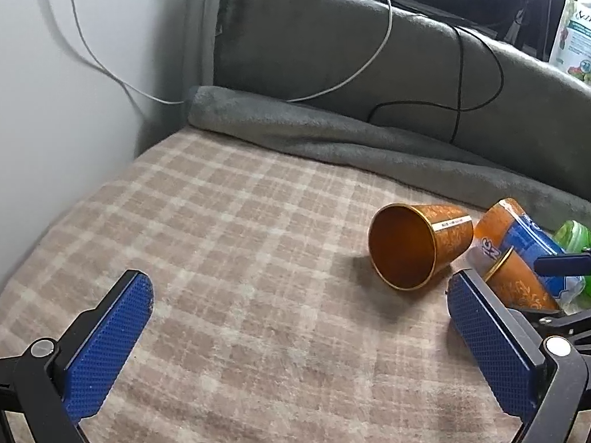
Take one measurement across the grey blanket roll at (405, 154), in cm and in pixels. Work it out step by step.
Real span ≈ 6.6 cm
Opposite edges: (398, 182), (412, 132)
Apparent span = sqrt((412 - 398)^2 + (182 - 132)^2) = 52 px
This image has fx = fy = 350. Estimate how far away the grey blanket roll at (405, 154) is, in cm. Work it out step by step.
Depth = focal length * real span / apparent span = 350 * 6.6 / 52 = 44.4 cm
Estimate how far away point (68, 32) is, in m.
0.254
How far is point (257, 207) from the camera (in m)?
0.332
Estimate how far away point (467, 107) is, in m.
0.404
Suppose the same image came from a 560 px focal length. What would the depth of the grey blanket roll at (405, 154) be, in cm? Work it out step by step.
Depth = focal length * real span / apparent span = 560 * 6.6 / 52 = 71.1 cm
